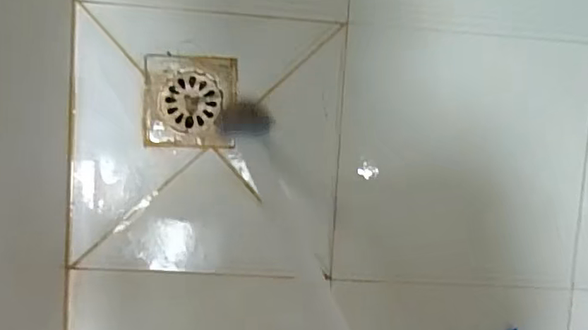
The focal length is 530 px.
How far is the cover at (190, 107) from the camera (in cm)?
59.1
